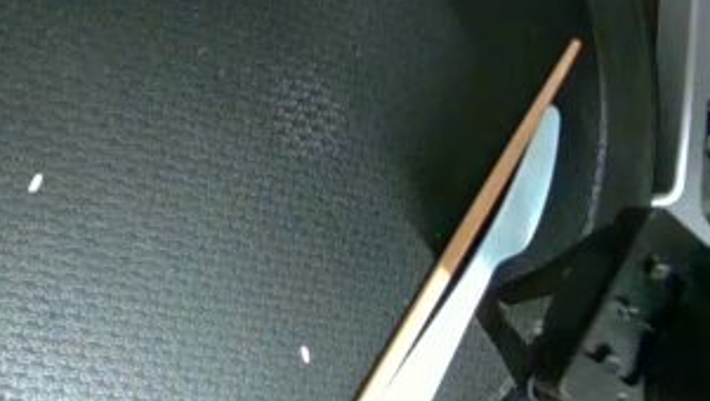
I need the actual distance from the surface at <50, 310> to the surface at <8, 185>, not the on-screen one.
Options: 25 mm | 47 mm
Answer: 47 mm
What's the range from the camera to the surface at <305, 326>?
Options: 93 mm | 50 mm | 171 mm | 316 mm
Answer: 316 mm
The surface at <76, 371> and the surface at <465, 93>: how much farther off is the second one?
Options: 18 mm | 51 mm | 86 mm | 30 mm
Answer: 86 mm
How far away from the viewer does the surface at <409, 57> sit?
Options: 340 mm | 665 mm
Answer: 340 mm
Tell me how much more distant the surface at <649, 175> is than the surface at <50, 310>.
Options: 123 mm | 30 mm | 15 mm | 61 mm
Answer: 123 mm
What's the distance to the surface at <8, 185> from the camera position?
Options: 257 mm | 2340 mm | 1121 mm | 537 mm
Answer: 257 mm
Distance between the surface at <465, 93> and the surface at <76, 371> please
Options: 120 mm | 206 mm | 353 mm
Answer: 206 mm
